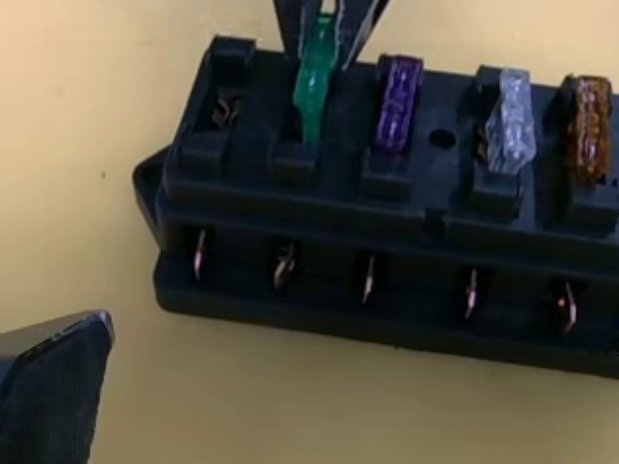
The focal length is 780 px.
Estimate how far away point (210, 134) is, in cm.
12.7
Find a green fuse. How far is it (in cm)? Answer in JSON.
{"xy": [314, 85], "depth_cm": 12.2}
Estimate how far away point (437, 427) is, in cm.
13.1
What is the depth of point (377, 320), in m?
0.135
